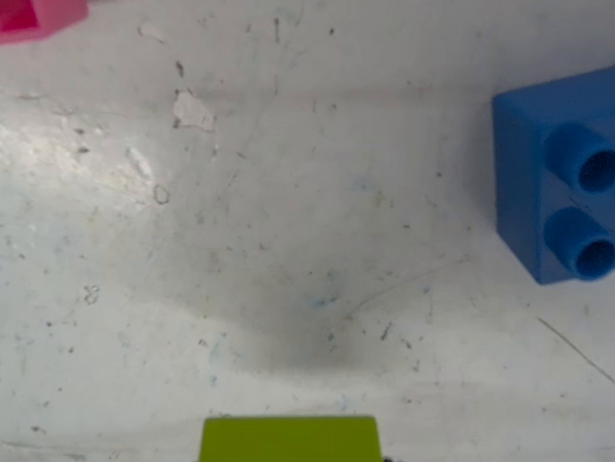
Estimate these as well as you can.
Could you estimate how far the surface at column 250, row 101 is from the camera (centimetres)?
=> 9.9 centimetres
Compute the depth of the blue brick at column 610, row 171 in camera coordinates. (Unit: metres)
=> 0.088 metres
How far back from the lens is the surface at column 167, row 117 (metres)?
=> 0.099 metres
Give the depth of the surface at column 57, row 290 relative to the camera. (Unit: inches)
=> 4.5 inches
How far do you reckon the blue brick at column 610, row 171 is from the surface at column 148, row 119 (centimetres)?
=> 8.4 centimetres
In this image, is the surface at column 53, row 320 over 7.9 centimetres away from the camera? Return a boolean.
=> true
